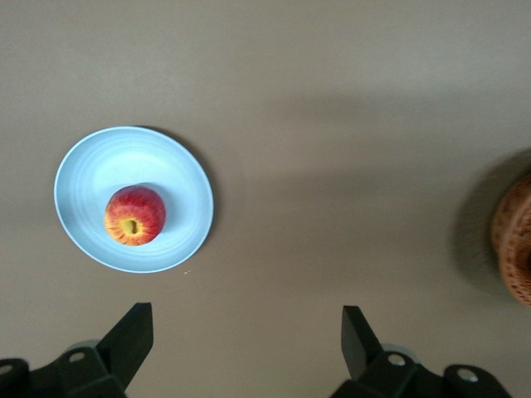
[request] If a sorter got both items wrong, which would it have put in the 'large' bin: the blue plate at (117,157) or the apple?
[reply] The apple.
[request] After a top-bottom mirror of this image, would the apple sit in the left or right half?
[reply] Left.
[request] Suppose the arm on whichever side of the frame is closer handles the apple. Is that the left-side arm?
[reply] Yes.
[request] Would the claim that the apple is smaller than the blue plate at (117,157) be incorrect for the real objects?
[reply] No.
